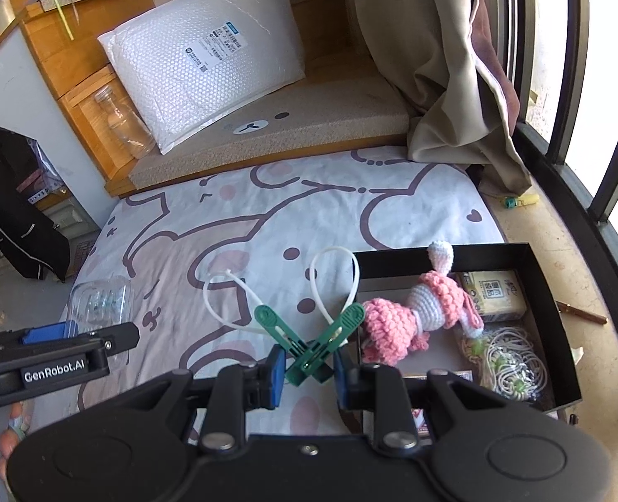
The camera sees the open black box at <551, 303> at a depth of 22.6 cm.
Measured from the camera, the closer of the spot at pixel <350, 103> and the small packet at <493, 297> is the small packet at <493, 297>.
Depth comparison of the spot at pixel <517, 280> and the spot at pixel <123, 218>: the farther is the spot at pixel <123, 218>.
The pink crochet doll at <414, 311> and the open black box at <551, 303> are 14.3 cm apart.
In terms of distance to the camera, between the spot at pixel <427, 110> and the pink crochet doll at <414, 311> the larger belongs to the spot at pixel <427, 110>.
